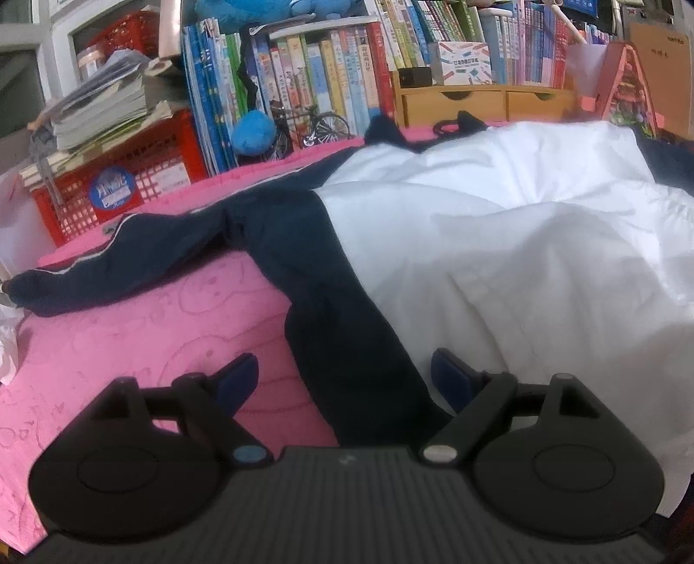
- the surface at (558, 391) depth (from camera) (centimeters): 7.2
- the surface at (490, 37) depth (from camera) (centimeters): 48.6
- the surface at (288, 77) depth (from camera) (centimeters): 48.0
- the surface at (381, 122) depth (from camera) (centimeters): 42.5
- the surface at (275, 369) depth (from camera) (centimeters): 17.0
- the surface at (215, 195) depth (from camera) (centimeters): 43.9
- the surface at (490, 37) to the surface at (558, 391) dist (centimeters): 72.4
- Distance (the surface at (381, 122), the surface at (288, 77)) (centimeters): 20.4
